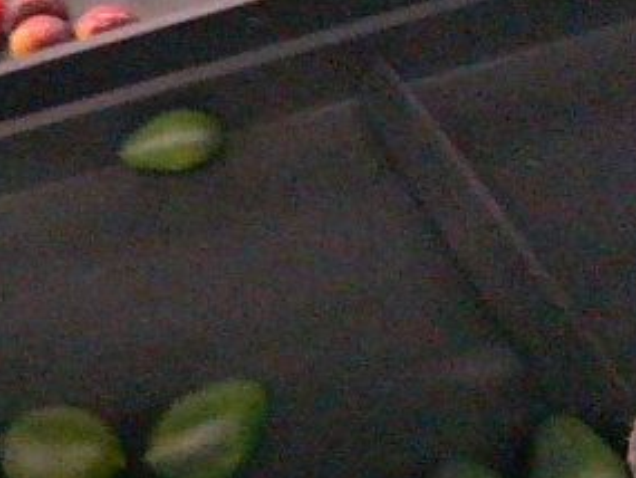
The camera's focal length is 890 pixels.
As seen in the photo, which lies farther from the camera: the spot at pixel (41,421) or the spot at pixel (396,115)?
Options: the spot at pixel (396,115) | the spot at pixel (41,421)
the spot at pixel (396,115)
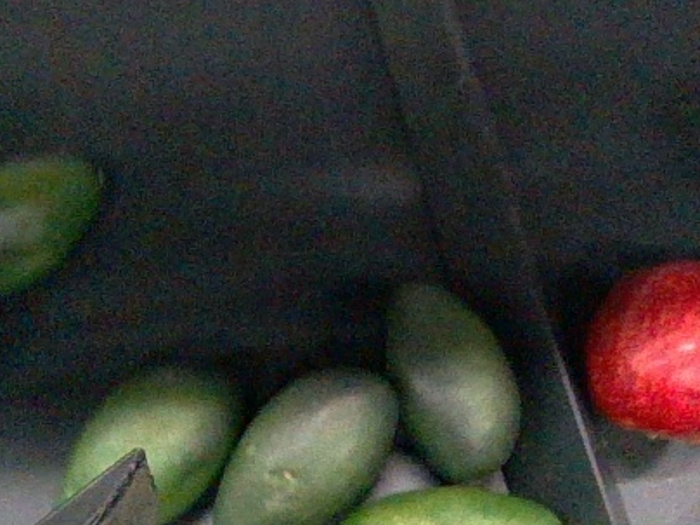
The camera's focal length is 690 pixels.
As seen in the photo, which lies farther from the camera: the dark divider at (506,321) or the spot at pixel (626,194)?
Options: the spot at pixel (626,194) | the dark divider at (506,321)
the spot at pixel (626,194)
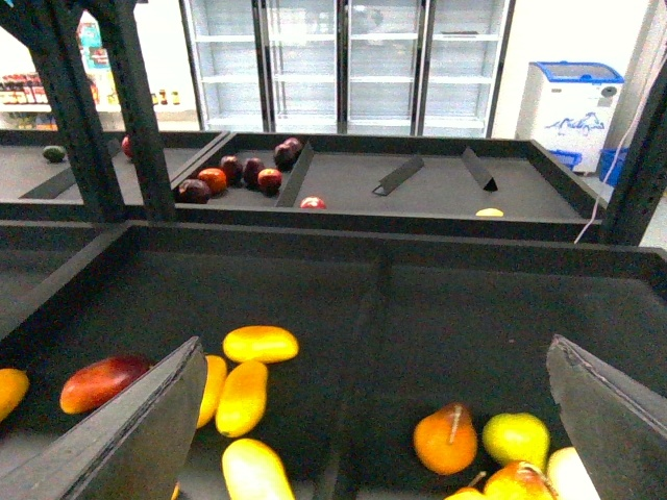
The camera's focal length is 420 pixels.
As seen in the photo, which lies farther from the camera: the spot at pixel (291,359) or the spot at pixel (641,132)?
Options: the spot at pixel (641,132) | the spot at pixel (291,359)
the spot at pixel (641,132)
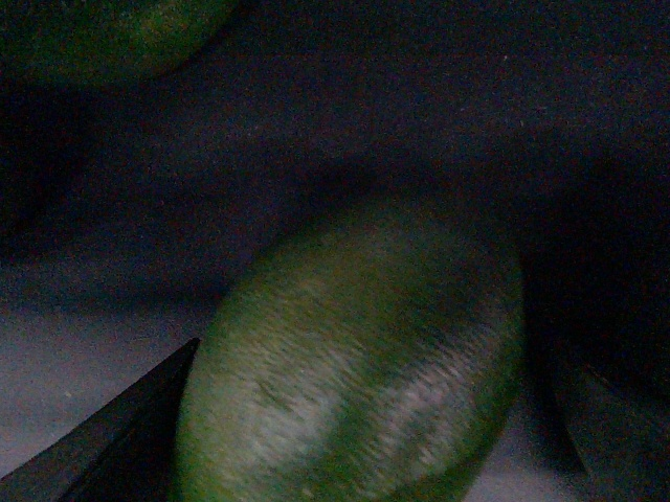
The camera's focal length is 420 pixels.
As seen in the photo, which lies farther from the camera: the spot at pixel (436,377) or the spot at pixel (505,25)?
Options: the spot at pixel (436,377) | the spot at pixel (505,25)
the spot at pixel (505,25)
